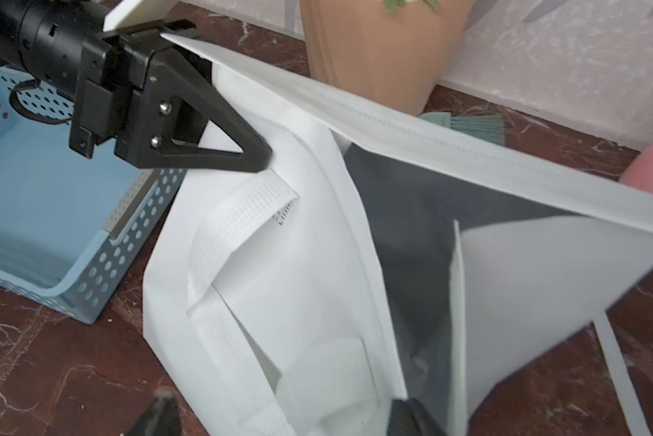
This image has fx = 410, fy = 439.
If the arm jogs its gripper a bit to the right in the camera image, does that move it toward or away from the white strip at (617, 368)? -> Toward
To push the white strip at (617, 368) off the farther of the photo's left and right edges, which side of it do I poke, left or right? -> Right
